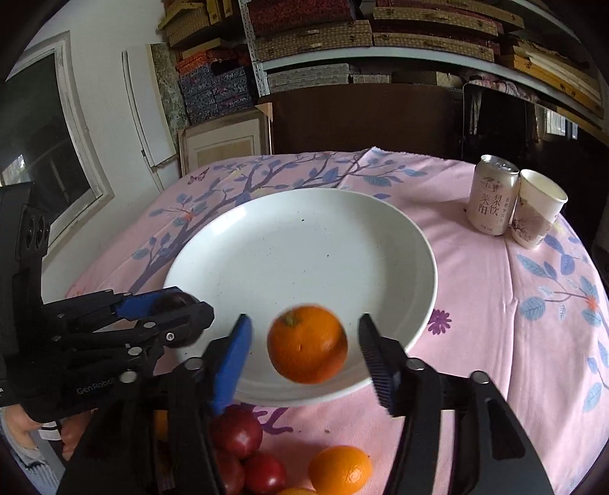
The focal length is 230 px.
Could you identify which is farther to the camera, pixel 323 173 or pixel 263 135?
pixel 263 135

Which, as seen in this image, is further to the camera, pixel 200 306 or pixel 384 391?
pixel 200 306

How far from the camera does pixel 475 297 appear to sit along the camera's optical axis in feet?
0.58

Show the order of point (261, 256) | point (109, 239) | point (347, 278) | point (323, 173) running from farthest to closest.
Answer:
point (109, 239), point (323, 173), point (261, 256), point (347, 278)

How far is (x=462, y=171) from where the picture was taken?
1.145 ft

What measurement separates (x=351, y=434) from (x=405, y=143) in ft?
3.39

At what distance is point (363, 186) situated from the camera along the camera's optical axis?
0.34 m

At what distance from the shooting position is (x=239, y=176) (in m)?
0.45

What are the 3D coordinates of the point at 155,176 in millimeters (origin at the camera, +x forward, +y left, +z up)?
(1144, 918, 506)

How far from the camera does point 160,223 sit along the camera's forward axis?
37.9 cm

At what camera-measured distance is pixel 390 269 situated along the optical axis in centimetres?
21.3

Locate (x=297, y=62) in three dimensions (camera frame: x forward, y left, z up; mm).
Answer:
(780, 40, 892)

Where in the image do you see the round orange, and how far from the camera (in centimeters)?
[306,348], 10.1 centimeters

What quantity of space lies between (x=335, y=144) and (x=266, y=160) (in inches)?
24.29

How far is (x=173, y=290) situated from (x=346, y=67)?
1112 millimetres

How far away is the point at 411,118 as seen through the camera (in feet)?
2.54

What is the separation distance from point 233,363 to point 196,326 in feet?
0.20

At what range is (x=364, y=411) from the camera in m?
0.13
